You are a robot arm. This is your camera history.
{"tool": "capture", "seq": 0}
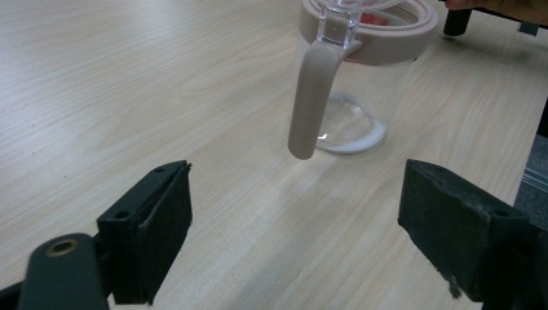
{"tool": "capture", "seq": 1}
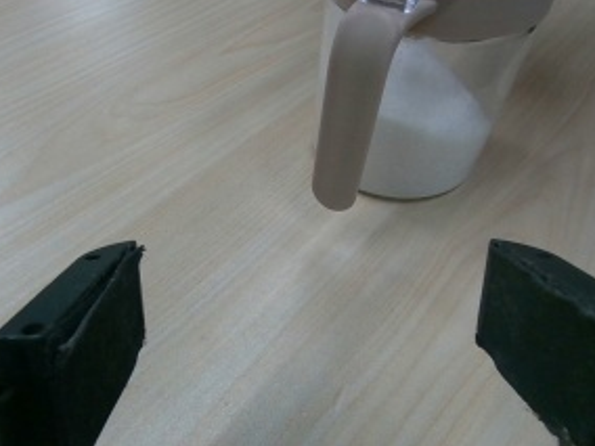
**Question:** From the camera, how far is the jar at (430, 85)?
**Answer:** 6.4 in

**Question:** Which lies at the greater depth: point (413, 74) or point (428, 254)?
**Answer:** point (428, 254)

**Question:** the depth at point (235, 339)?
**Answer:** 6.2 in

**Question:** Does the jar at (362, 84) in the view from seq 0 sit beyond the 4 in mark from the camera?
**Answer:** yes

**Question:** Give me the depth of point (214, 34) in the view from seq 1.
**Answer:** 11.8 in

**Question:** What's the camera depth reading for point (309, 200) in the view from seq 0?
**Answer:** 7.2 in

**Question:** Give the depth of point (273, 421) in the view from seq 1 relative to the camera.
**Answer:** 5.5 in

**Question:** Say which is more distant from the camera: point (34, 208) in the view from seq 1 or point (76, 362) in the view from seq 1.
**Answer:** point (34, 208) in the view from seq 1

